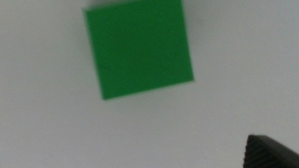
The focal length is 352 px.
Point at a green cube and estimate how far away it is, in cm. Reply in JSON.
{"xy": [139, 43], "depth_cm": 17.3}
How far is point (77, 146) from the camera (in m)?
0.23
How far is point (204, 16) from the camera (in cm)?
22.2
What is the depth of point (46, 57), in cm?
22.2
